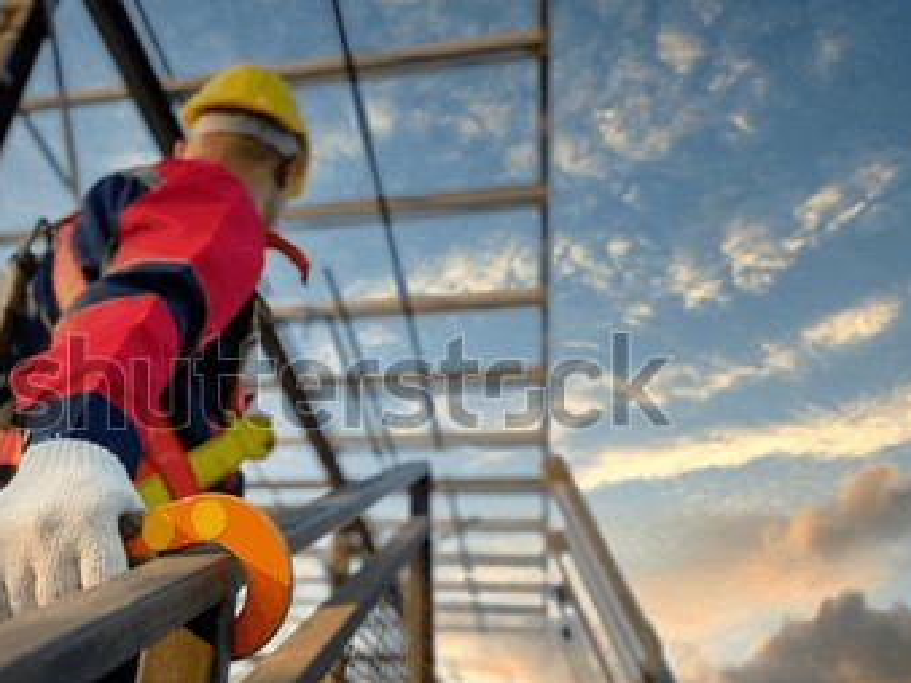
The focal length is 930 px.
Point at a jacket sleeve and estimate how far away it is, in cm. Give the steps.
Location: (141, 302)
Edge pixels: (30, 445), (221, 170)
Size in pixels = √((221 - 30)² + (445 - 170)²) = 335 px
True size ≈ 46.1 cm
Depth = focal length × true size / size in pixels = 930 × 46.1 / 335 = 128.0 cm
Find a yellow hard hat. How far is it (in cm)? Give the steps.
Location: (259, 103)
Edge pixels: (213, 76), (310, 149)
Size in pixels = √((310 - 213)² + (149 - 76)²) = 121 px
True size ≈ 24.9 cm
Depth = focal length × true size / size in pixels = 930 × 24.9 / 121 = 191.4 cm
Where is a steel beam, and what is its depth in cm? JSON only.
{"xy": [294, 213], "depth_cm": 504.8}
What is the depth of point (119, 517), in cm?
101.4
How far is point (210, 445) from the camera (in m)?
1.60
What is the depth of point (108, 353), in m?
1.16
